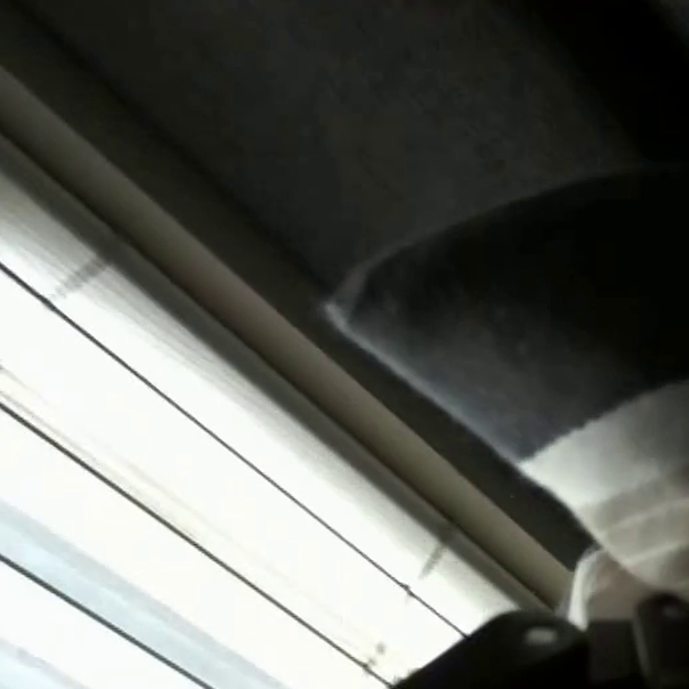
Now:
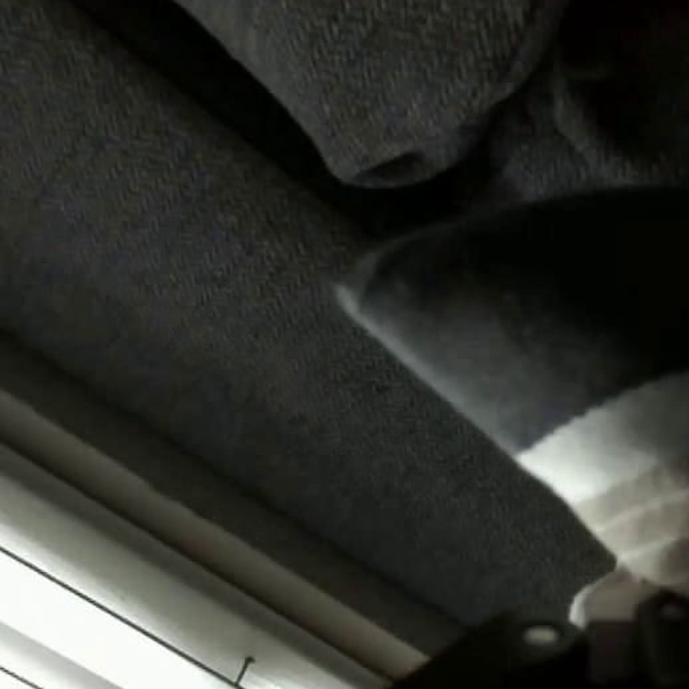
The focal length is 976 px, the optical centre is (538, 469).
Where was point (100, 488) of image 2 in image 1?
out of view
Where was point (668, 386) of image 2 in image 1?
moved
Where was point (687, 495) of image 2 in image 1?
moved
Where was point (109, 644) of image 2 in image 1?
out of view
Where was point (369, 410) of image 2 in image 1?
out of view
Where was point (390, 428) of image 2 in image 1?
out of view
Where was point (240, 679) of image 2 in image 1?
out of view
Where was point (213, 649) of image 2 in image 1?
out of view
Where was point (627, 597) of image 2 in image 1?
on the gripper
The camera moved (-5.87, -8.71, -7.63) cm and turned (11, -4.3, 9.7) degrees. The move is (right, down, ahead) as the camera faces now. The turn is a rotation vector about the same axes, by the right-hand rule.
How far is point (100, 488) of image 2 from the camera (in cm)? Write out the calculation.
In image 1: out of view, so can't triangulate
Estimated depth: about 40.3 cm
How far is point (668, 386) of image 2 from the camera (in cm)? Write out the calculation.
In image 1: it moved, so can't triangulate
Estimated depth: about 12.6 cm
